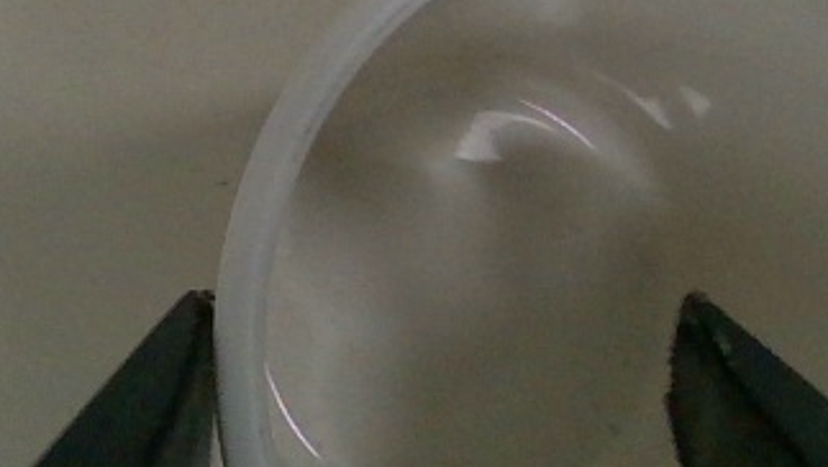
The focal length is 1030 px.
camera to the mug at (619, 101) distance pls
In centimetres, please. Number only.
17.1
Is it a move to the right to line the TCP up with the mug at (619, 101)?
yes
